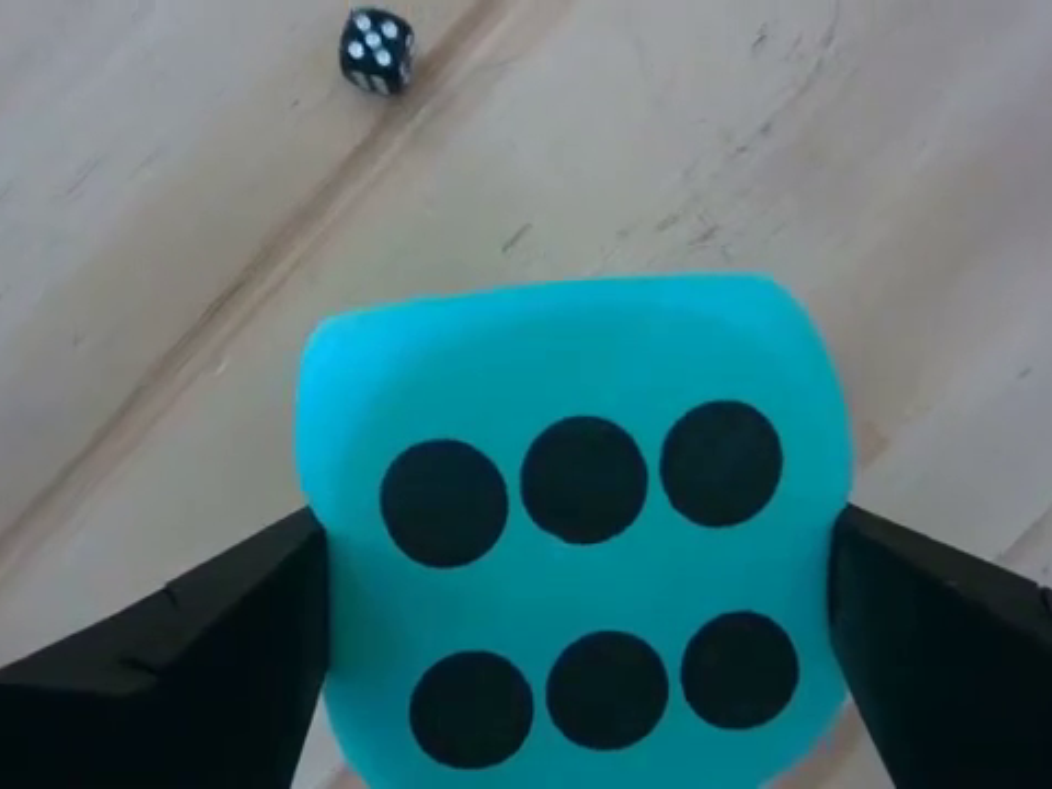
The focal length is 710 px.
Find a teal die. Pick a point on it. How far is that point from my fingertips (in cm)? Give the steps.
Where the fingertips would meet: pixel (582, 524), depth: about 11.0 cm
Teal die: pixel (577, 452), depth: about 9.3 cm
Ahead = object depth - fingertip depth = 9.3 - 11.0 = -1.7 cm
Right of the fingertips: about -0.2 cm
Down from the fingertips: about -1.2 cm
Total distance = sqrt(ahead^2 + right^2 + down^2) = sqrt((-1.7)^2 + (-0.2)^2 + (-1.2)^2) = 2.1 cm
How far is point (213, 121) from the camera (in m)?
0.164
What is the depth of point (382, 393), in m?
0.092
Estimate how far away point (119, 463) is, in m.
0.170
